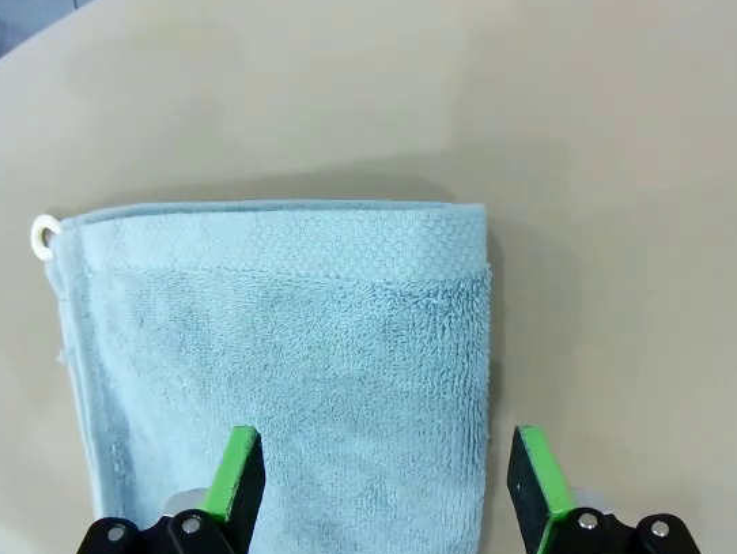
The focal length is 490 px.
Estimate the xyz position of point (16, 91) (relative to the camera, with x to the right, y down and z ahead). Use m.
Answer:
(-0.180, -0.097, 0.195)

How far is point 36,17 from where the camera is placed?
49.13 inches

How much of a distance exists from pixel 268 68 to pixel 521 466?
0.496ft

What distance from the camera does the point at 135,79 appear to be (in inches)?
6.95

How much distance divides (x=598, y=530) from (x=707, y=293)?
9.8 centimetres

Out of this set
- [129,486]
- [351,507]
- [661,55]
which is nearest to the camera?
[661,55]

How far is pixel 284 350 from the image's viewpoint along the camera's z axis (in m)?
0.152

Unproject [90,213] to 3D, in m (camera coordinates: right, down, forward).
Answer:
(-0.115, -0.028, 0.181)

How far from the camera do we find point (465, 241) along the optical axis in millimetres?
131

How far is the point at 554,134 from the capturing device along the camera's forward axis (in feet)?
0.472

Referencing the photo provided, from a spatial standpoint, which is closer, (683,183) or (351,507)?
(683,183)

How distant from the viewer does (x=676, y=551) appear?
7.1cm

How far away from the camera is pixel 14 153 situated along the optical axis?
0.199m

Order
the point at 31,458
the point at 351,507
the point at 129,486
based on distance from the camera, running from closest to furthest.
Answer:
the point at 351,507, the point at 129,486, the point at 31,458

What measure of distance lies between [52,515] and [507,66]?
0.329 m

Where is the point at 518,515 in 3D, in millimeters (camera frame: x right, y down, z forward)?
(38, 60, 111)

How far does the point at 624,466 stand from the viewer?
15.1cm

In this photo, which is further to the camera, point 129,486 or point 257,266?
point 129,486

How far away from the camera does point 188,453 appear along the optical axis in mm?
173

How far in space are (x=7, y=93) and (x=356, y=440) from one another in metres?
0.244

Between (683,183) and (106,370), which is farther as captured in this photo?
(106,370)

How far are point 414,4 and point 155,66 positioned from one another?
10.4 cm

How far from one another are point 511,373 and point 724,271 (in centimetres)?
8.2
